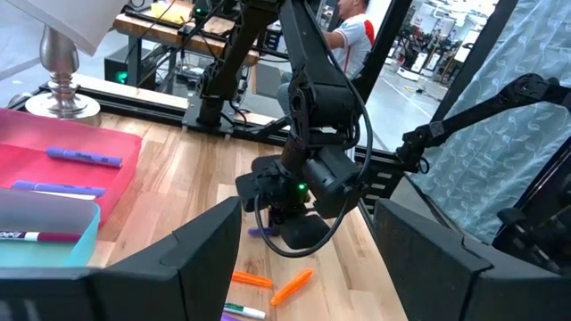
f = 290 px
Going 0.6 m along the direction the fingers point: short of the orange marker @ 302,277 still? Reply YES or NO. NO
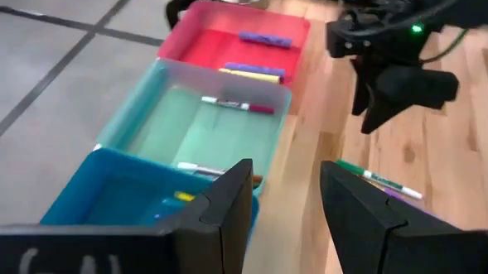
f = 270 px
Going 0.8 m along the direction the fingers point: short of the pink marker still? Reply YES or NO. NO
